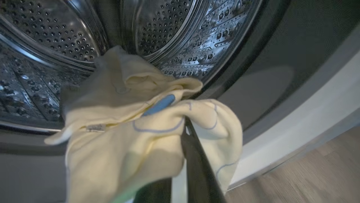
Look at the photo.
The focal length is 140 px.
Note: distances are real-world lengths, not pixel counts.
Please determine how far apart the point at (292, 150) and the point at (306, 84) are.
~11.1 centimeters.

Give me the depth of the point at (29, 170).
~11.3 centimeters.

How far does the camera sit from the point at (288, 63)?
~10.4 centimeters.

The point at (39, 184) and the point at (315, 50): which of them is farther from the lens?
The point at (39, 184).

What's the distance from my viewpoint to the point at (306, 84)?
~9.3 centimeters.

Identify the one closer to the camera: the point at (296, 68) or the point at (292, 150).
The point at (296, 68).

